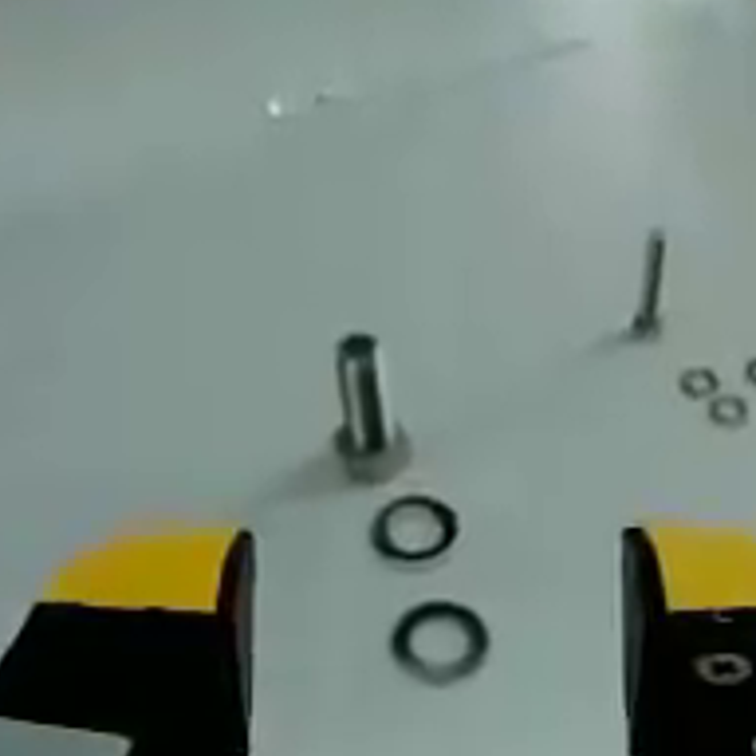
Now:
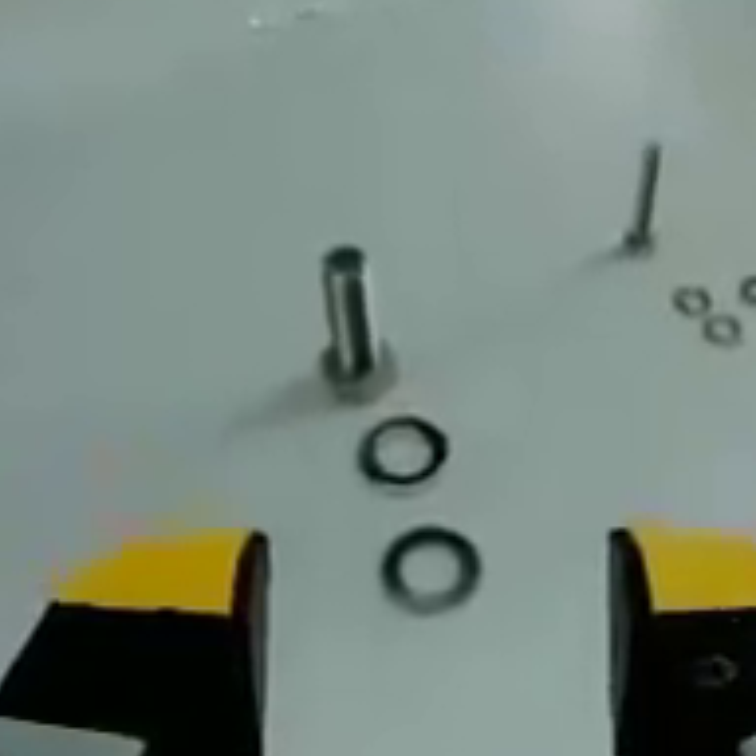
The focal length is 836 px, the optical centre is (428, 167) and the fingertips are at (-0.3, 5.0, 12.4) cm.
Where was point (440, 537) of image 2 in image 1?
[450, 611]
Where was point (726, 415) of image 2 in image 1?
[731, 492]
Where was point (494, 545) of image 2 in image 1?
[502, 619]
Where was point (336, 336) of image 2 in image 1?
[349, 417]
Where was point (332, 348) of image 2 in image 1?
[345, 428]
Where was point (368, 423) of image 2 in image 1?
[380, 501]
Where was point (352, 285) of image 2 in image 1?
[365, 370]
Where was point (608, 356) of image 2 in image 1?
[615, 437]
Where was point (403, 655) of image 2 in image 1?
[414, 720]
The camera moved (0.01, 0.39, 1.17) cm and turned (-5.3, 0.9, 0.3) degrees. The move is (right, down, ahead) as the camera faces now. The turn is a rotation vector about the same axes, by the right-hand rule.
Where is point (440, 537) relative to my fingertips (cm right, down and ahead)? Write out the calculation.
In image 1: (450, 611)
Lens distortion: too large to triangulate
Depth: about 28.2 cm
Right of the camera: about 0.4 cm
Down from the camera: about 13.4 cm
Offset = (right, down, depth) - fingertips = (0.4, 13.4, 28.2) - (-0.3, 5.0, 12.4) = (0.7, 8.4, 15.8) cm
If I closed now, would that point be between the fingertips? no
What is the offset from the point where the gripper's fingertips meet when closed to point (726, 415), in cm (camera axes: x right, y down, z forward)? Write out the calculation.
In image 1: (731, 492)
Lens distortion: too large to triangulate
Depth: about 32.0 cm
Right of the camera: about 12.3 cm
Down from the camera: about 10.3 cm
Offset = (right, down, depth) - fingertips = (12.3, 10.3, 32.0) - (-0.3, 5.0, 12.4) = (12.6, 5.3, 19.6) cm
If I closed now, would that point be between the fingertips? no
